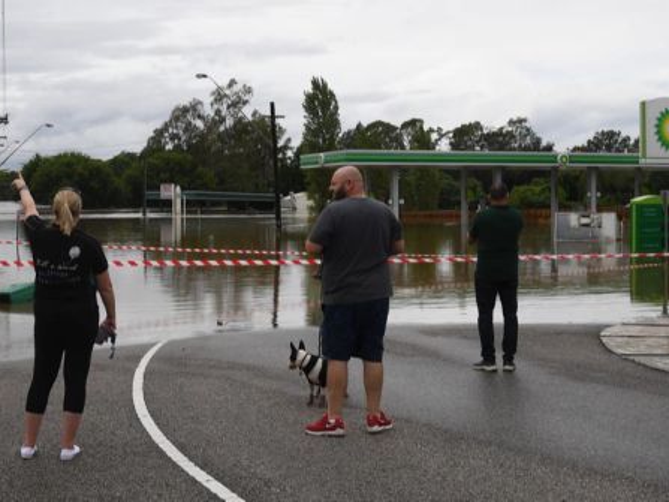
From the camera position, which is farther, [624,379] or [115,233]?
[115,233]

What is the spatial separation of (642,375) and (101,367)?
494cm

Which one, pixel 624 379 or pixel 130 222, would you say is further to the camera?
pixel 130 222

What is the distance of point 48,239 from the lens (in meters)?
6.05

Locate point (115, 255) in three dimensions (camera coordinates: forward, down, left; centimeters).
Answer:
(3088, 14, 664)

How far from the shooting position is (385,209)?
273 inches

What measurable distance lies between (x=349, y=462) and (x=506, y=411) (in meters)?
1.97

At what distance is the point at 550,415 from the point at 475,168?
53510 mm

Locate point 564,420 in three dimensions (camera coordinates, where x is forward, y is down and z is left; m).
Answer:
(7.36, 1.19, -1.62)

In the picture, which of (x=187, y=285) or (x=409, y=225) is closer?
(x=187, y=285)

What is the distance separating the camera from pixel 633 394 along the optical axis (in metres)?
8.37

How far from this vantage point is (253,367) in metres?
9.61

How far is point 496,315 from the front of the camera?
1505cm

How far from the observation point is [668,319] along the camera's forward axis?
1339 cm

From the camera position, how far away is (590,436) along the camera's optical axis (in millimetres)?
6845

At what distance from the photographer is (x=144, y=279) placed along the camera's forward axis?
71.2 feet

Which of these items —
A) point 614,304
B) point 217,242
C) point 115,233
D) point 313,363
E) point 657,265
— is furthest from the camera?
point 115,233

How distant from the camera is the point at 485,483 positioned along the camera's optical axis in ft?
18.6

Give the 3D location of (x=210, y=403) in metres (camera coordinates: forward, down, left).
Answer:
(7.77, 1.16, 0.94)

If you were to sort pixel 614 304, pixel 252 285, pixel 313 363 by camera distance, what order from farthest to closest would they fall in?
pixel 252 285
pixel 614 304
pixel 313 363

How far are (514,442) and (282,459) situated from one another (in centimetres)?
155

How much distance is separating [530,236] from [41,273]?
142 ft

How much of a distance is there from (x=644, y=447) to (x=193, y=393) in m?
3.49
